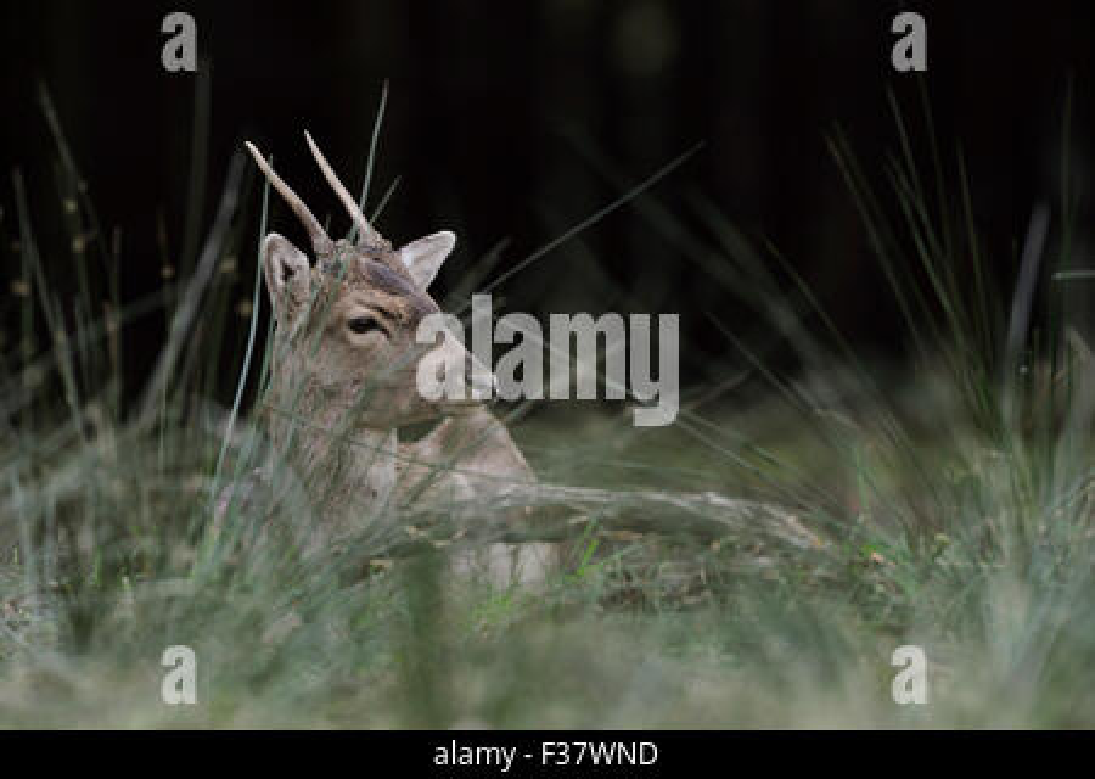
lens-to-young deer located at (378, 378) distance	2.27 metres
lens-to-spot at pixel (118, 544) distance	2.26 metres
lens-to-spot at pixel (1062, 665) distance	2.00 metres
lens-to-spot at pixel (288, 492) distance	2.25 metres
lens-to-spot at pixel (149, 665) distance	2.07 metres
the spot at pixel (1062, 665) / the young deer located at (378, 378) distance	0.71 metres
